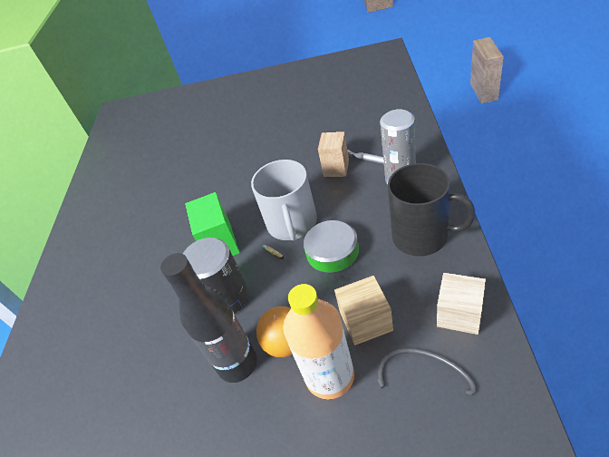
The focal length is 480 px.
Operator: Depth reading at the block at (460,303)?
Robot: roughly 618 millimeters
Operator: The mug at (285,206) is how far from the block at (460,303)?
Robot: roughly 290 millimeters
Operator: Depth difference? the mug at (285,206) vs. the bottle at (318,344).
Robot: roughly 222 millimeters
Operator: What depth would a depth sensor at the camera report for point (230,236)?
Robot: roughly 783 millimeters
Operator: How far off is point (319,390) from whoever took this picture?
Robot: roughly 604 millimeters
Operator: Say whether point (72,103) sits closer to the lens than point (349,238) does. (yes/no)
Robot: no
Operator: Quick one: depth of point (77,72)?
Robot: roughly 1237 millimeters
Operator: What distance separates point (322,380) from the camera?
Robot: roughly 580 millimeters
